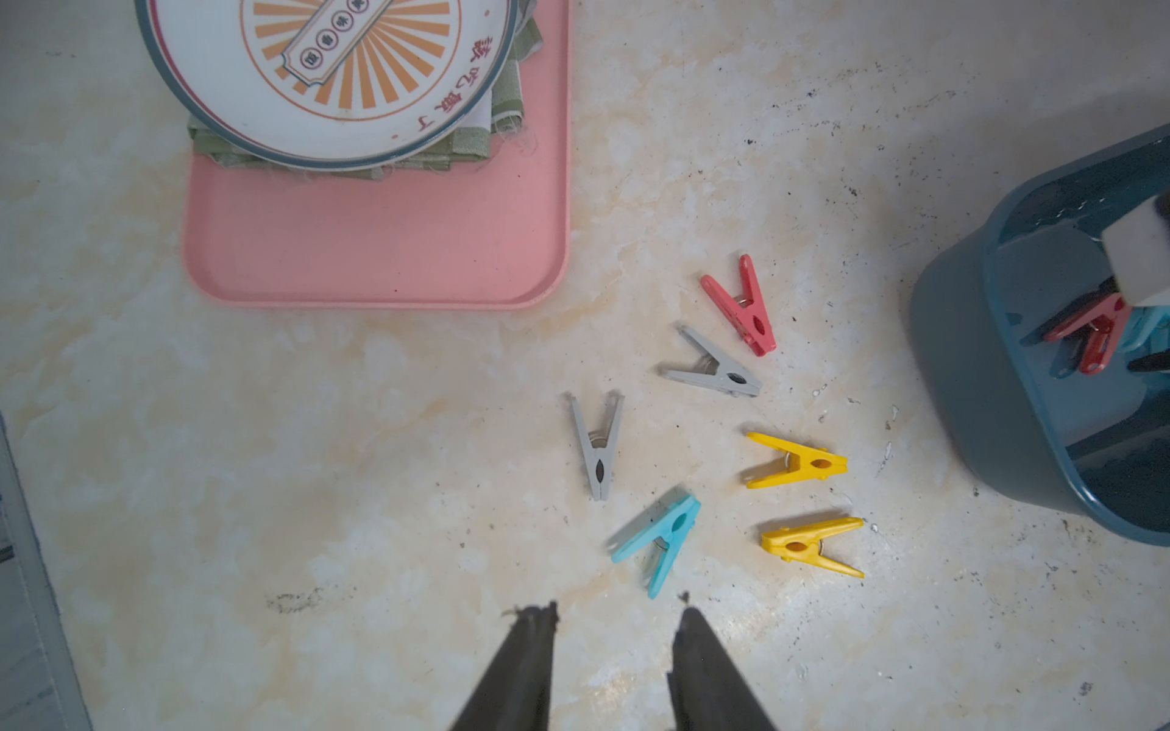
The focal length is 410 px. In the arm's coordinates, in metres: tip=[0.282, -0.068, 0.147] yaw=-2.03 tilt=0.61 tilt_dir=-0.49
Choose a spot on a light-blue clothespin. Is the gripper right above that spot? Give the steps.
Light-blue clothespin: pixel (668, 529)
Going straight down, the gripper lands at: (593, 516)
Gap right in the picture ≈ 0.040 m
Gap up in the picture ≈ -0.005 m
Picture right, in the arm's axes = (cos(yaw), sin(yaw)) = (cos(-2.03), sin(-2.03)) = (-0.443, -0.896)
Picture up, in the arm's axes = (-sin(yaw), cos(yaw)) = (0.896, -0.443)
Move = gap right × picture right + gap up × picture up = 0.040 × (-0.443, -0.896) + (-0.005) × (0.896, -0.443) = (-0.022, -0.034) m
Goal = tip + move = (0.282, -0.068) + (-0.022, -0.034) = (0.260, -0.102) m
Distance to move = √((-0.022)² + (-0.034)²) = 0.040 m
Lined up (within 0.02 m)? 0.040 ≥ 0.02, so no
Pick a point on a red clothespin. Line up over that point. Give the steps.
Red clothespin: pixel (749, 315)
Going straight down, the gripper lands at: (593, 516)
Gap right in the picture ≈ 0.089 m
Gap up in the picture ≈ 0.106 m
Picture right, in the arm's axes = (cos(yaw), sin(yaw)) = (cos(-2.03), sin(-2.03)) = (-0.443, -0.896)
Picture up, in the arm's axes = (-sin(yaw), cos(yaw)) = (0.896, -0.443)
Move = gap right × picture right + gap up × picture up = 0.089 × (-0.443, -0.896) + 0.106 × (0.896, -0.443) = (0.056, -0.127) m
Goal = tip + move = (0.282, -0.068) + (0.056, -0.127) = (0.338, -0.195) m
Distance to move = √(0.056² + (-0.127)²) = 0.139 m
Lined up to begin with (within 0.02 m)? 0.139 ≥ 0.02, so no
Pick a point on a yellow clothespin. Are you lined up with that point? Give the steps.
Yellow clothespin: pixel (794, 544)
Going straight down, the gripper lands at: (593, 516)
Gap right in the picture ≈ 0.111 m
Gap up in the picture ≈ -0.013 m
Picture right, in the arm's axes = (cos(yaw), sin(yaw)) = (cos(-2.03), sin(-2.03)) = (-0.443, -0.896)
Picture up, in the arm's axes = (-sin(yaw), cos(yaw)) = (0.896, -0.443)
Move = gap right × picture right + gap up × picture up = 0.111 × (-0.443, -0.896) + (-0.013) × (0.896, -0.443) = (-0.061, -0.094) m
Goal = tip + move = (0.282, -0.068) + (-0.061, -0.094) = (0.221, -0.162) m
Distance to move = √((-0.061)² + (-0.094)²) = 0.112 m
Lined up (within 0.02 m)? 0.112 ≥ 0.02, so no
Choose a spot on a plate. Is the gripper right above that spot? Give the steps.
Plate: pixel (331, 84)
Going straight down, the gripper lands at: (593, 516)
Gap right in the picture ≈ -0.151 m
Gap up in the picture ≈ 0.230 m
Picture right, in the arm's axes = (cos(yaw), sin(yaw)) = (cos(-2.03), sin(-2.03)) = (-0.443, -0.896)
Picture up, in the arm's axes = (-sin(yaw), cos(yaw)) = (0.896, -0.443)
Move = gap right × picture right + gap up × picture up = -0.151 × (-0.443, -0.896) + 0.230 × (0.896, -0.443) = (0.273, 0.033) m
Goal = tip + move = (0.282, -0.068) + (0.273, 0.033) = (0.555, -0.035) m
Distance to move = √(0.273² + 0.033²) = 0.275 m
Lined up (within 0.02 m)? 0.275 ≥ 0.02, so no
